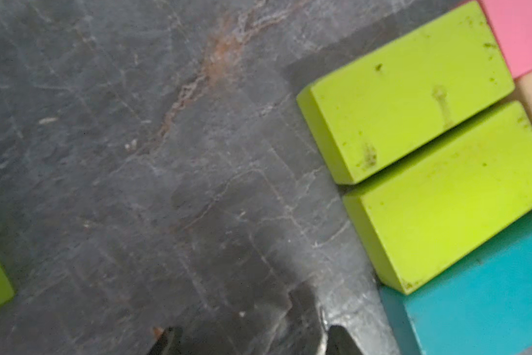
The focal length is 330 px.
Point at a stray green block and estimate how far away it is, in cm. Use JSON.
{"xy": [378, 107], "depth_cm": 9.4}
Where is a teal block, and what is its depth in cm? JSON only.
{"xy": [518, 288], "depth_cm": 9.8}
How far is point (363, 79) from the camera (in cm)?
9.4
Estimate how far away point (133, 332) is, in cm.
9.5
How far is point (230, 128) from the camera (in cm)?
10.2
